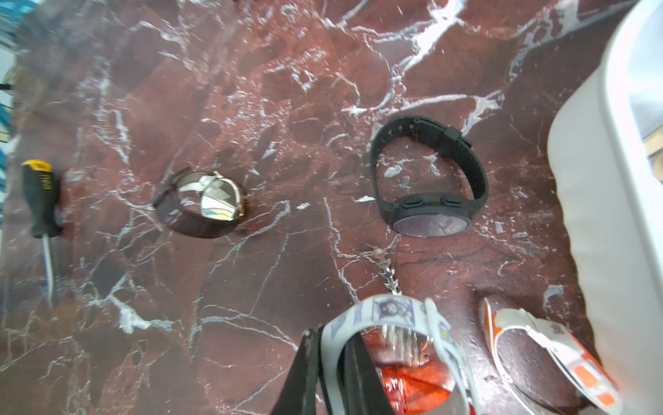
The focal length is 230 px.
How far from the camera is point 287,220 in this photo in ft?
0.617

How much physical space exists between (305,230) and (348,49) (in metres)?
0.144

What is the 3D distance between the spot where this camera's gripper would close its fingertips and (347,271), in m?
0.075

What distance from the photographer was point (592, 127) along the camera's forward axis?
100mm

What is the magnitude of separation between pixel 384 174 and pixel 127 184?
267 millimetres

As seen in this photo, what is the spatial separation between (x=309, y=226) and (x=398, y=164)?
3.13 inches

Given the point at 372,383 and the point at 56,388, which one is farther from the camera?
the point at 56,388

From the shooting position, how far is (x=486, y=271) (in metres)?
0.145

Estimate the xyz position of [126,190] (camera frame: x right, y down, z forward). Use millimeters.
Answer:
(-218, -16, 246)

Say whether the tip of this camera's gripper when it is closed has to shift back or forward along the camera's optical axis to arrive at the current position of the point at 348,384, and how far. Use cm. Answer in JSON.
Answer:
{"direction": "back", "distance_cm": 2.2}

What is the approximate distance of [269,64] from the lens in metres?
0.214

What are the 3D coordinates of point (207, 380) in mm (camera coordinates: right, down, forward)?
(-101, 133, 189)

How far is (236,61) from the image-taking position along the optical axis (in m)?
0.225

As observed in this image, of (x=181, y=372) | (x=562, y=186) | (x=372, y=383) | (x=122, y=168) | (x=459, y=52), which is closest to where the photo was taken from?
(x=372, y=383)

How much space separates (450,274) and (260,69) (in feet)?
0.736

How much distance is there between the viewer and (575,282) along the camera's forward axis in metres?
0.132

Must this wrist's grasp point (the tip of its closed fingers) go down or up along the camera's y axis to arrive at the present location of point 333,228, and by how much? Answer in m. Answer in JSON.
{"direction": "up", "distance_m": 0.035}

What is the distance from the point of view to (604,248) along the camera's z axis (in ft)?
0.340

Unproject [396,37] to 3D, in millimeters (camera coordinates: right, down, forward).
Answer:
(52, -124, 182)

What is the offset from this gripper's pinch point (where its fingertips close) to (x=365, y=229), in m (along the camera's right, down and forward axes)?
(0.025, -0.035, 0.074)

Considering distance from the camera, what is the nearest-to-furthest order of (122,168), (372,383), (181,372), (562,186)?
(372,383)
(562,186)
(181,372)
(122,168)

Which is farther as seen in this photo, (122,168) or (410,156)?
(122,168)

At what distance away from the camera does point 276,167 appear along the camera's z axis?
0.197 meters

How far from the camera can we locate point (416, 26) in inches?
7.03

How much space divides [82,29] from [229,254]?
0.375m

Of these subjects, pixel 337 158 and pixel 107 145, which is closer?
pixel 337 158

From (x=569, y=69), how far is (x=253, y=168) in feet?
0.762
